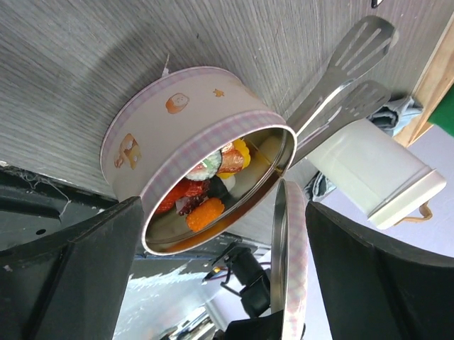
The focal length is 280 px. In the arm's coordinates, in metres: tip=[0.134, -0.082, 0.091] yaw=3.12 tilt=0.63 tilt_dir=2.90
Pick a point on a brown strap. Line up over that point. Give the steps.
Brown strap: pixel (424, 210)
Where the gripper would land: (149, 106)
Gap right in the image ≈ 0.270 m
Gap up in the image ≈ -0.204 m
Image right, in the arm's axes = (cos(yaw), sin(yaw)) = (cos(3.12), sin(3.12)) = (-1.000, 0.022)
Image up, in the arm's axes = (-sin(yaw), cos(yaw)) = (-0.022, -1.000)
Move = gap right × image right + gap up × image up = 0.270 × (-1.000, 0.022) + (-0.204) × (-0.022, -1.000) = (-0.266, 0.210) m
Goal = tip + move = (0.134, -0.082) + (-0.266, 0.210) = (-0.132, 0.128) m
Distance to move = √((-0.266)² + 0.210²) = 0.339 m
Lined up before the move (within 0.02 m)? 0.339 ≥ 0.02, so no
